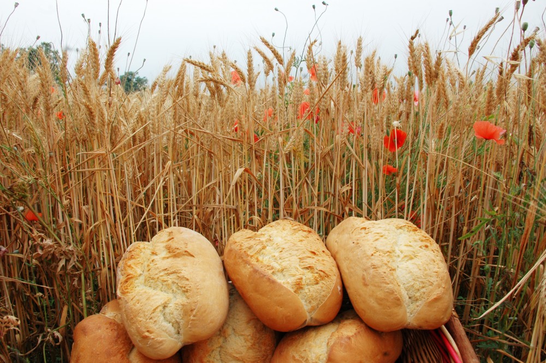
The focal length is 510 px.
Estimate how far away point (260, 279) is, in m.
0.443
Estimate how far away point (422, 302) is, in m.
0.430
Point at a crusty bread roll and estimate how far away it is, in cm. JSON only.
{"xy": [392, 273], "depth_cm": 43.7}
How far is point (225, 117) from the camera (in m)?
0.555
